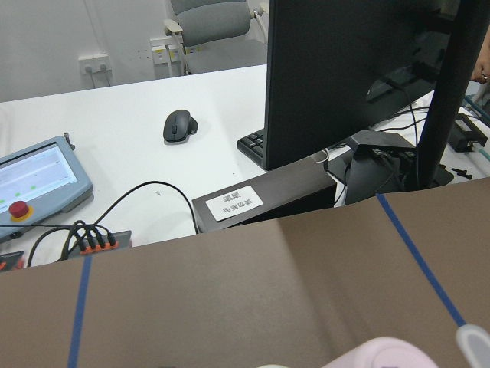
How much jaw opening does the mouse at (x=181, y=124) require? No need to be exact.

Roughly 80 mm

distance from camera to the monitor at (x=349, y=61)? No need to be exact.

Roughly 446 mm

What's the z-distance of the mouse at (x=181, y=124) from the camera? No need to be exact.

Roughly 797 mm

